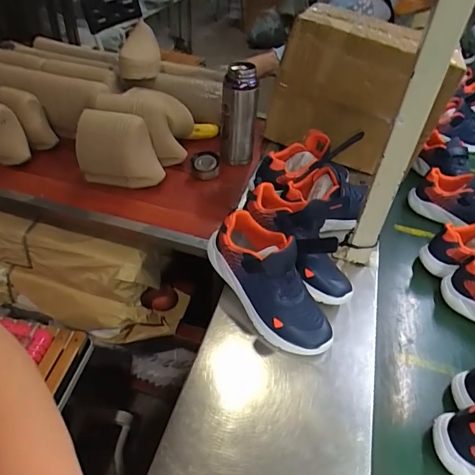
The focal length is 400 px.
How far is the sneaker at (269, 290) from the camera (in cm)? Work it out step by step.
Opposite edges: (228, 215), (323, 352)
True size across the line of sight ≈ 26.5 cm
Size in the image = √((323 - 228)² + (352 - 215)²) = 167 px
Distance = focal length · true size / size in the image = 400 · 26.5 / 167 = 63.5 cm
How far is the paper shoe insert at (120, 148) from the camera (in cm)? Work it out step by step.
Opposite edges: (75, 154), (156, 154)
True size across the line of sight ≈ 16.7 cm
Size in the image = 156 - 75 = 81 px
Distance = focal length · true size / size in the image = 400 · 16.7 / 81 = 82.5 cm
